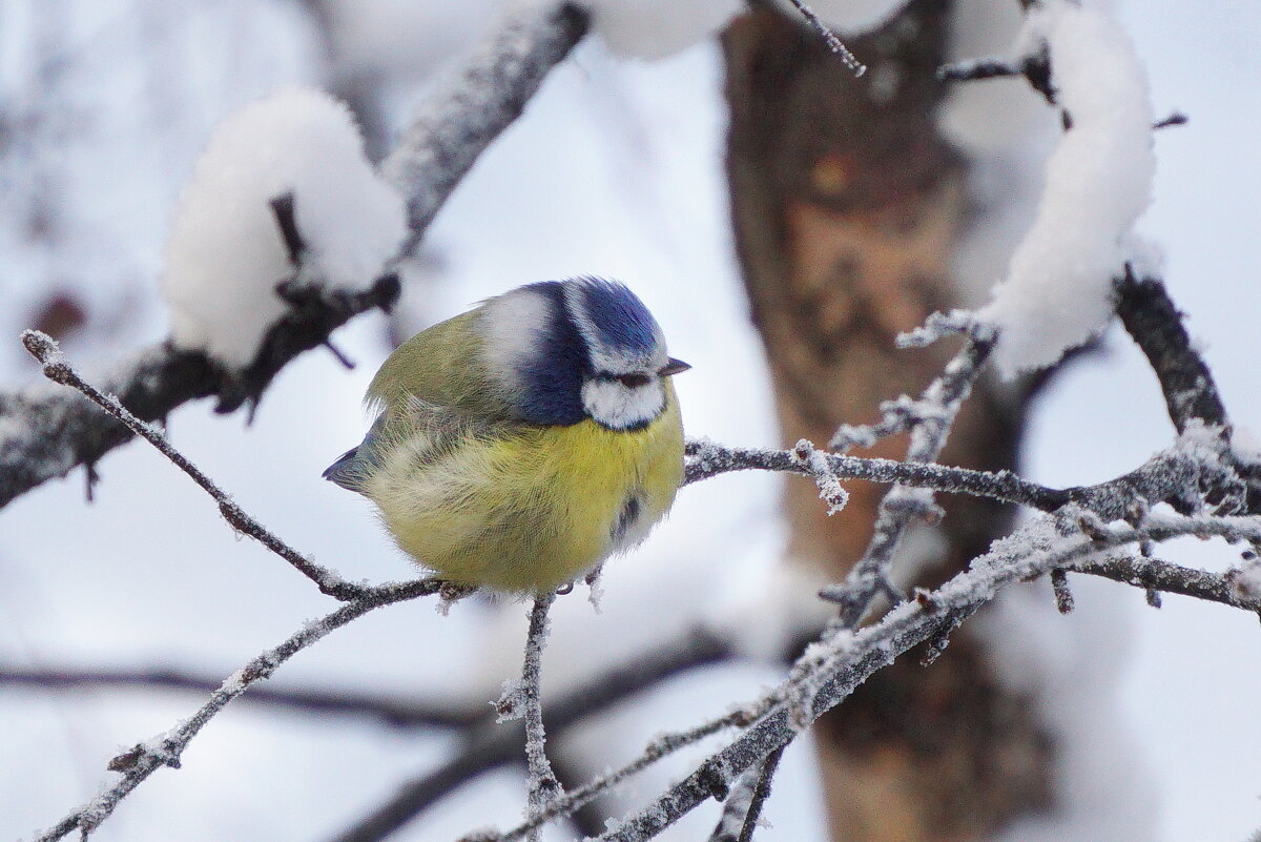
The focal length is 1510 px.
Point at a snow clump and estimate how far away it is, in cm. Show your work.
Position in the image: (250, 232)
Edge pixels: (179, 346), (351, 116)
Apparent span = √((351 - 179)² + (346 - 116)²) = 287 px
Real span ≈ 6.8 cm
Depth = focal length × real span / apparent span = 1510 × 6.8 / 287 = 35.8 cm
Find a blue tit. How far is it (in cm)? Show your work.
Position in the image: (523, 436)
Edge pixels: (383, 517), (667, 355)
Apparent span = √((667 - 383)² + (517 - 355)²) = 327 px
Real span ≈ 7.5 cm
Depth = focal length × real span / apparent span = 1510 × 7.5 / 327 = 34.6 cm
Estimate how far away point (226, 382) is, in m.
0.360
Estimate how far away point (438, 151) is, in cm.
39.1
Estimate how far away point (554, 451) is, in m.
0.337
